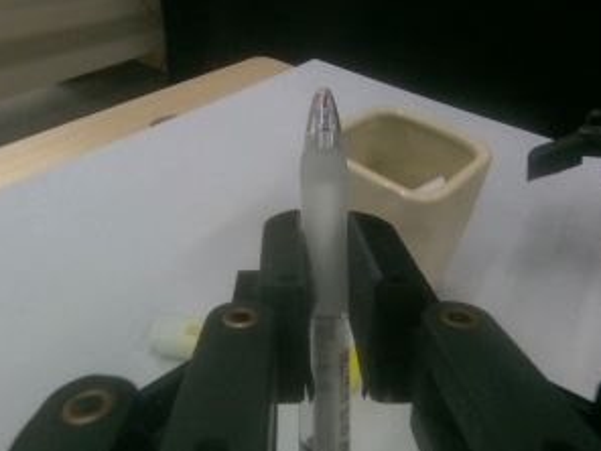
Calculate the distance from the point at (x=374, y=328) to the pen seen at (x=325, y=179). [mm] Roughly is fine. That's roughly 32 millimeters.
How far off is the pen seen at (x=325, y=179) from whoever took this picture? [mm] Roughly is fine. Roughly 91 millimeters.
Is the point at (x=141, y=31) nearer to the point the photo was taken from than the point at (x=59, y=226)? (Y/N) N
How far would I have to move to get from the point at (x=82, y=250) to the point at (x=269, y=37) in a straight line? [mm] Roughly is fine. I get 1148 millimeters.
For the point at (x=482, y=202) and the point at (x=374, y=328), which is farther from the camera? Probably the point at (x=482, y=202).
